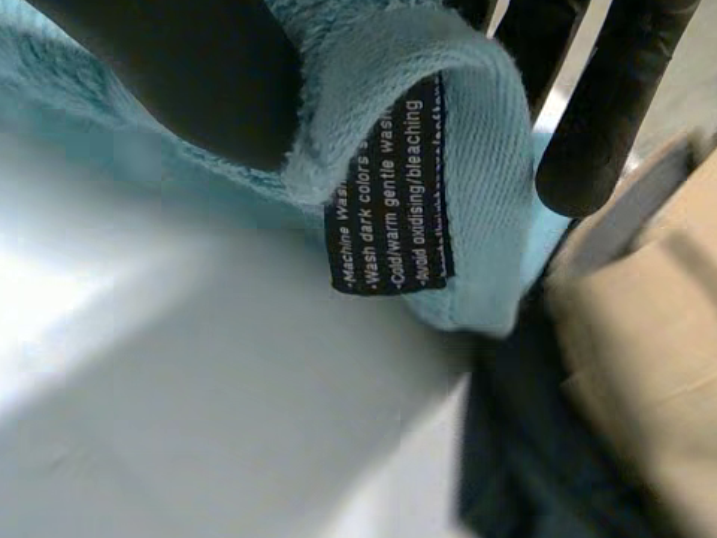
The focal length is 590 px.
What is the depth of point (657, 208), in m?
0.20
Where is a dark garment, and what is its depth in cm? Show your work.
Pixel: (544, 496)
Opposite edges: (459, 508), (594, 433)
Span in pixels = √((594 − 459)² + (508 − 433)²) = 154 px
True span ≈ 4.8 cm
Depth = focal length × true span ÷ span in pixels = 590 × 4.8 ÷ 154 = 18.4 cm
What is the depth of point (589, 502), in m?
0.18
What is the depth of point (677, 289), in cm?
17.5
